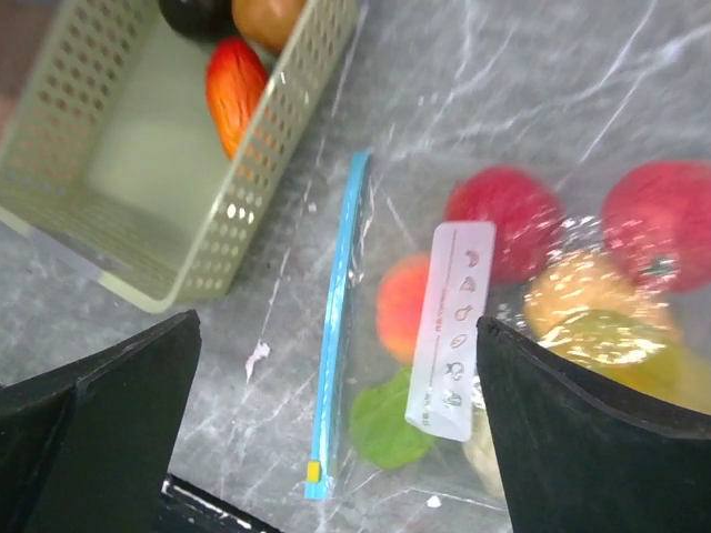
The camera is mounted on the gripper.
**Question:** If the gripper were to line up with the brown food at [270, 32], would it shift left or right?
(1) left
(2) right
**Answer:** 1

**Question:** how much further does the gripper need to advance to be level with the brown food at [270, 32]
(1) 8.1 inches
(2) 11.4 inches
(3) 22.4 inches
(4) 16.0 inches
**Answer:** 2

